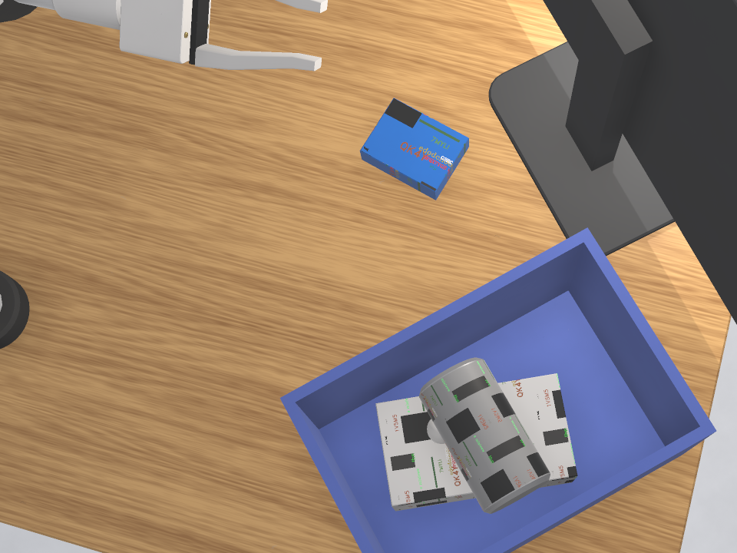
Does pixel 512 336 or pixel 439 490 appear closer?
pixel 439 490

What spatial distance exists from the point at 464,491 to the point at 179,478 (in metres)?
0.286

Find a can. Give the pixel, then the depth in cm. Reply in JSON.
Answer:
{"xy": [484, 435], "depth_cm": 102.2}

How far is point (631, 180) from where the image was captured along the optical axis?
1.214 metres

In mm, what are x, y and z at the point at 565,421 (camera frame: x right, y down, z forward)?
(179, 131, 1103)

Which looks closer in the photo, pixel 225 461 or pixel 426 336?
pixel 426 336

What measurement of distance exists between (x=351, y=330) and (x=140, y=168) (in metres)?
0.285

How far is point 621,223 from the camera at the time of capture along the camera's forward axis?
120.4 centimetres

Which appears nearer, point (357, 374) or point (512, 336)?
point (357, 374)

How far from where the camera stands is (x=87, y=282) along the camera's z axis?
4.078ft

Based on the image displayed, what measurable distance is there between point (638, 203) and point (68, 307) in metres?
0.584

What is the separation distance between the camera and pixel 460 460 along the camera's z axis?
1.037 metres

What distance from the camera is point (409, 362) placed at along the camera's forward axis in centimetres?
111.5

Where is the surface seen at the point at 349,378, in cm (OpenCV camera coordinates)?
(-1.6, 8.8, 104.6)

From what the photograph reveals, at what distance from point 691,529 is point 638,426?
773 mm

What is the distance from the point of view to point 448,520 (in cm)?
114.9

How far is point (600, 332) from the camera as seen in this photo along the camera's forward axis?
1157 millimetres

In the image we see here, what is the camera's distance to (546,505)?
114.6 centimetres
